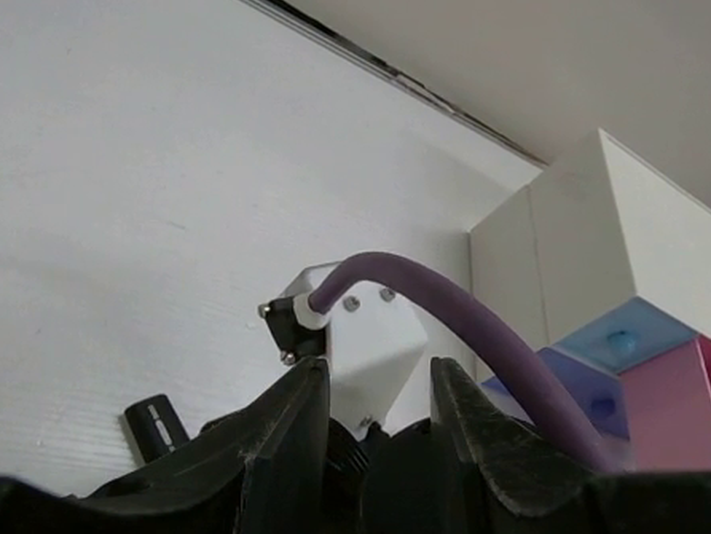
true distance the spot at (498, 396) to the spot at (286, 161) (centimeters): 25.9
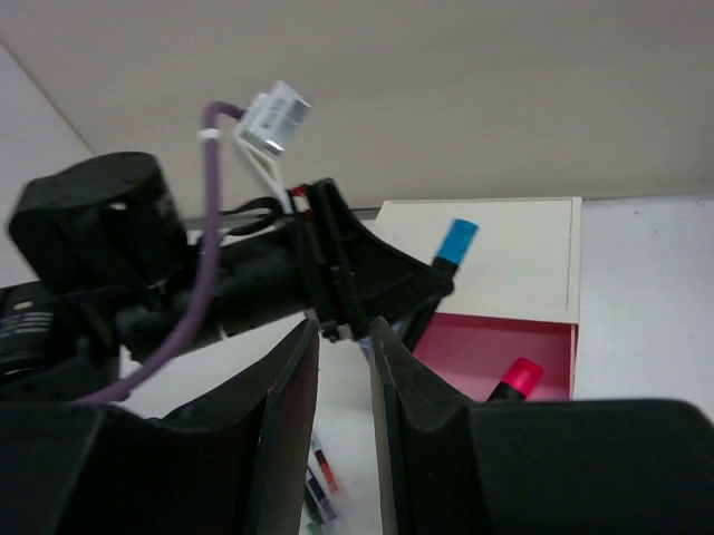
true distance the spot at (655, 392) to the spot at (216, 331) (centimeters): 45.3
